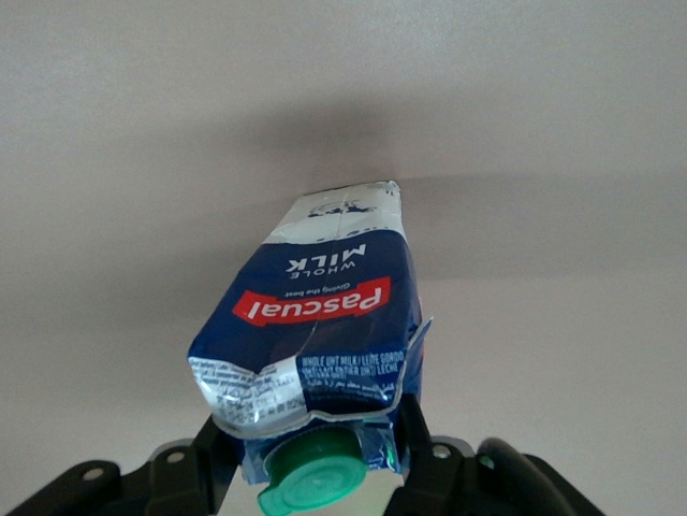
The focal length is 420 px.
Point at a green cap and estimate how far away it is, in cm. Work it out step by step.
Location: (317, 477)
Endpoints: (263, 490), (361, 452)
Span in the image = sqrt((361 - 263)^2 + (490 - 452)^2) = 105 px
Physical span ≈ 3.2 cm
Distance from the camera = focal length * physical span / span in the image = 420 * 3.2 / 105 = 12.8 cm
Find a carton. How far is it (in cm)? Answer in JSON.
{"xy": [322, 324], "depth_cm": 13.1}
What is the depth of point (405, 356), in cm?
11.7
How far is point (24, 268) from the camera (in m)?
0.355
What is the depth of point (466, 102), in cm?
26.8
